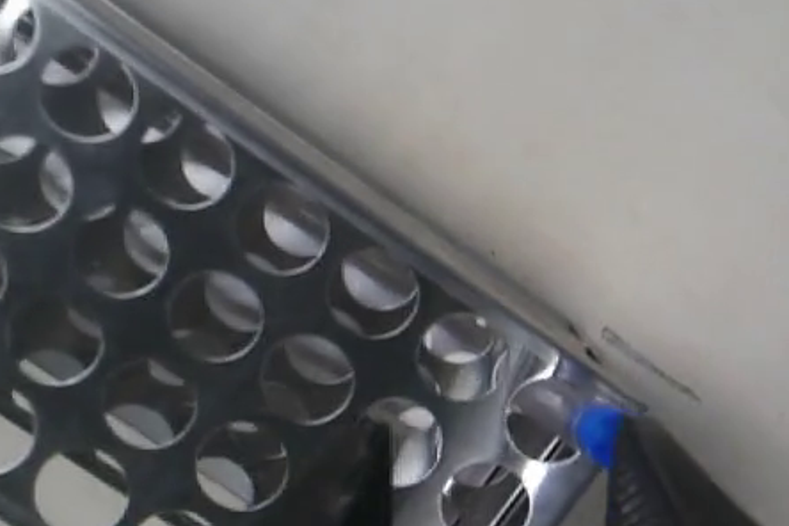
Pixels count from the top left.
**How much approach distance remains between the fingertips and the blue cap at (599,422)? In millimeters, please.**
Roughly 51 mm.

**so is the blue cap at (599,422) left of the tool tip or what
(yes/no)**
no

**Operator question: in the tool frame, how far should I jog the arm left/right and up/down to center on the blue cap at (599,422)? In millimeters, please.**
Right: 20 mm / down: 22 mm.

